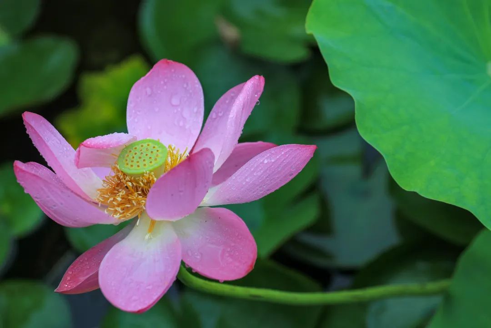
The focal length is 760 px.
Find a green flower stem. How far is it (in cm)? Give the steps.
Location: (313, 295)
Endpoints: (177, 276), (442, 291)
Span in pixels = sqrt((442 - 177)^2 + (291 - 276)^2) = 265 px
Physical span ≈ 18.0 cm
Depth = focal length * physical span / span in pixels = 760 * 18.0 / 265 = 51.6 cm
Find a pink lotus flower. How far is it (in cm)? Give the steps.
Location: (161, 187)
Endpoints: (62, 224), (313, 146)
Span in pixels = sqrt((313 - 62)^2 + (224 - 146)^2) = 263 px
Physical span ≈ 16.2 cm
Depth = focal length * physical span / span in pixels = 760 * 16.2 / 263 = 46.8 cm
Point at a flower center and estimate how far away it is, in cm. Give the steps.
Location: (136, 177)
Endpoints: (107, 212), (163, 145)
Span in pixels = sqrt((163 - 107)^2 + (212 - 145)^2) = 87 px
Physical span ≈ 5.7 cm
Depth = focal length * physical span / span in pixels = 760 * 5.7 / 87 = 49.8 cm
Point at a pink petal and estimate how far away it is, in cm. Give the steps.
Location: (262, 175)
Endpoints: (203, 205), (315, 146)
Span in pixels = sqrt((315 - 203)^2 + (205 - 146)^2) = 127 px
Physical span ≈ 7.6 cm
Depth = focal length * physical span / span in pixels = 760 * 7.6 / 127 = 45.5 cm
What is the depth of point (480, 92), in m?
0.555
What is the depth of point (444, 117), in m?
0.531
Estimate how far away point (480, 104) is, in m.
0.548
